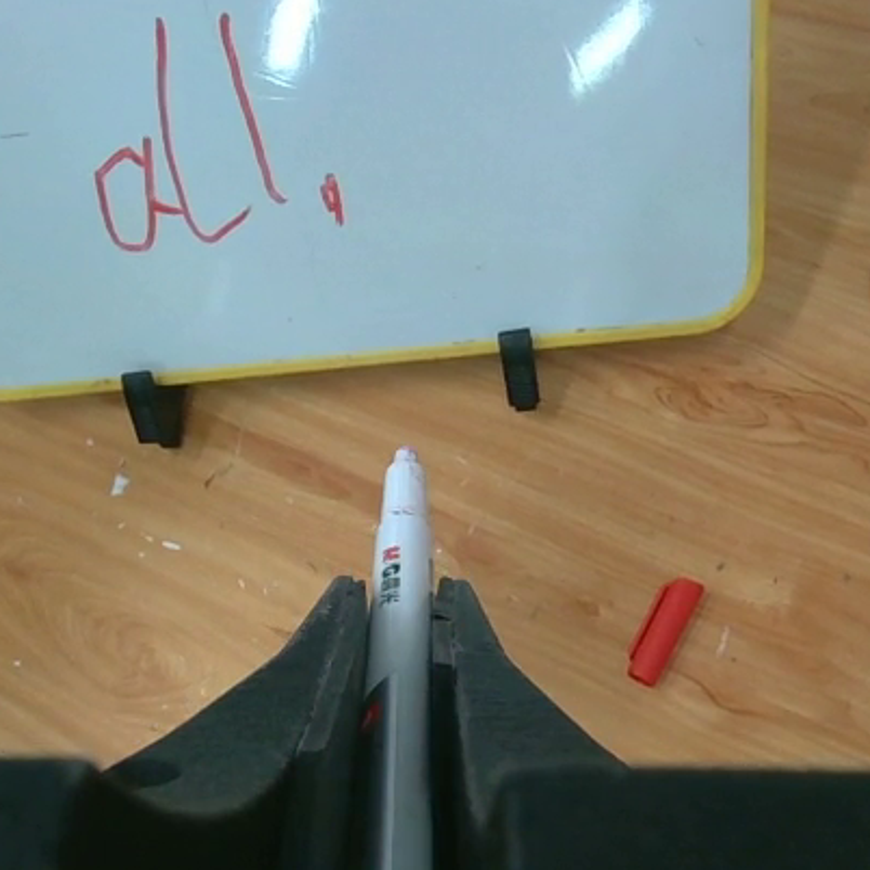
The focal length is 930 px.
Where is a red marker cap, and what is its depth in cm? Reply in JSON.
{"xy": [671, 609], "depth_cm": 34.1}
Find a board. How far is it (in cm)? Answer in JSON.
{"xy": [226, 172], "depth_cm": 35.1}
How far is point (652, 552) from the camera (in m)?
0.360
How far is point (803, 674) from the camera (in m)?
0.332
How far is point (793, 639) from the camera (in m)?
0.338
